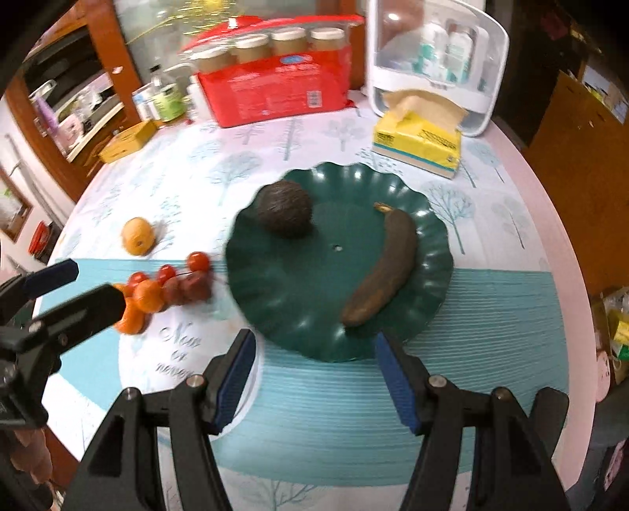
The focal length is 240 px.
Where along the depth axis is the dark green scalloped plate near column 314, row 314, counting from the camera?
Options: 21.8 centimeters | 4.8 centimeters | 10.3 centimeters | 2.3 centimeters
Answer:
21.8 centimeters
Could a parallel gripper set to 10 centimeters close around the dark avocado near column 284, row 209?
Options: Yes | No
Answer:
Yes
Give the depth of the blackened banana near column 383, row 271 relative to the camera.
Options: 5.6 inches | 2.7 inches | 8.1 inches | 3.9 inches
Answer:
8.1 inches
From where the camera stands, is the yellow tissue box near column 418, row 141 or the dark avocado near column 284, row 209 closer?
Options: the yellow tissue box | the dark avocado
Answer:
the dark avocado
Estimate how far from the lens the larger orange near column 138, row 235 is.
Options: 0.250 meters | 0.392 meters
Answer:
0.250 meters
